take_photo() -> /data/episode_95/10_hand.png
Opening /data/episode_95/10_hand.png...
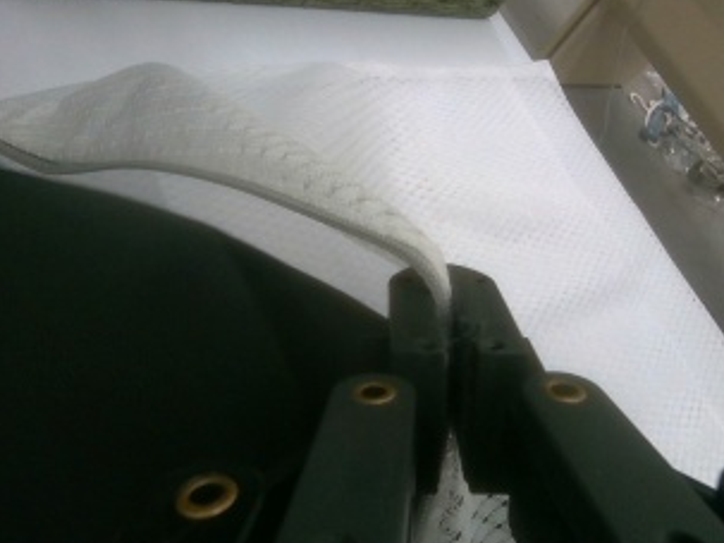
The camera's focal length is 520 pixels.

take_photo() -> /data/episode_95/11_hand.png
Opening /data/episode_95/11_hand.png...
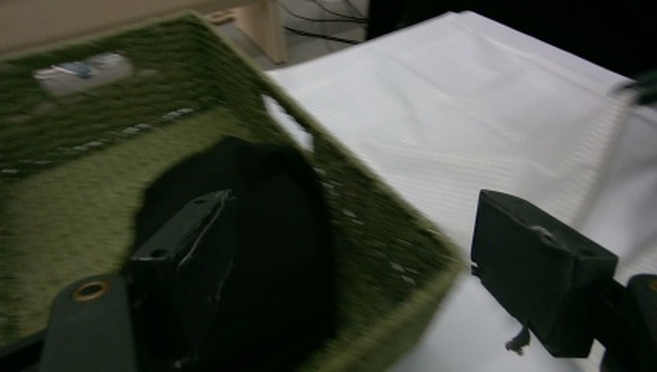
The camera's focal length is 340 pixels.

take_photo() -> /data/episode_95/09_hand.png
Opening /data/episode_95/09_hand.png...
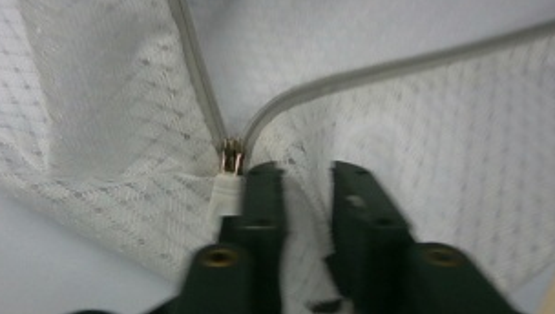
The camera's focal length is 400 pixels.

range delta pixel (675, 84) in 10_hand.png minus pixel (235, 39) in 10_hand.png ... 1.308 m
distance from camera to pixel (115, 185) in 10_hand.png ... 0.234 m
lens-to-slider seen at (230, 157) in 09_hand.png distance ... 0.115 m
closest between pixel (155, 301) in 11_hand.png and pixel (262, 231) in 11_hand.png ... Pixel (155, 301) in 11_hand.png
